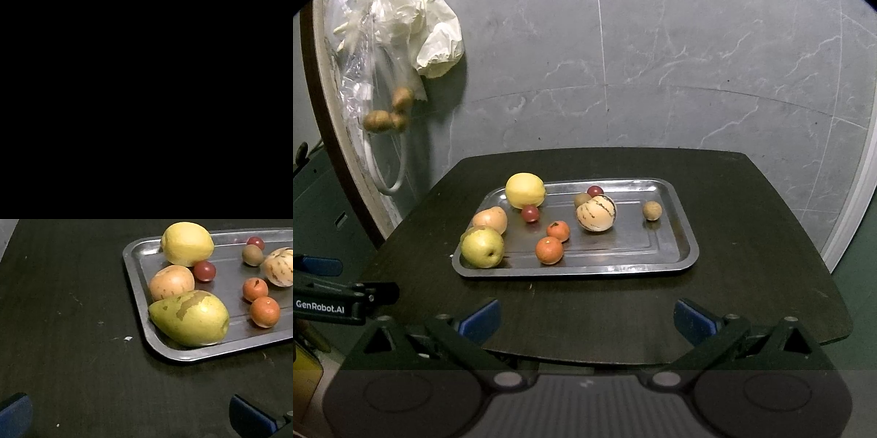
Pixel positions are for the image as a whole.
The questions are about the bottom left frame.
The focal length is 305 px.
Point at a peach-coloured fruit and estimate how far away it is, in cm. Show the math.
Pixel: (171, 283)
Edges: (149, 287), (193, 275)
Span in pixels = √((193 - 149)² + (287 - 275)²) = 46 px
Real span ≈ 4.7 cm
Depth = focal length · real span / span in pixels = 305 · 4.7 / 46 = 31.2 cm
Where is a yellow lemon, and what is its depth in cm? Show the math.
Pixel: (187, 244)
Edges: (177, 222), (195, 264)
Span in pixels = √((195 - 177)² + (264 - 222)²) = 46 px
Real span ≈ 5.4 cm
Depth = focal length · real span / span in pixels = 305 · 5.4 / 46 = 35.8 cm
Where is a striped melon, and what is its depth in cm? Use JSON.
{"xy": [285, 267], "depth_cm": 31.2}
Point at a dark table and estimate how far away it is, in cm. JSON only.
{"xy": [66, 327], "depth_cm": 31.2}
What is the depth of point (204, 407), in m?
0.24
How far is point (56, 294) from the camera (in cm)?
35.1
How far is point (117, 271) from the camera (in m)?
0.38
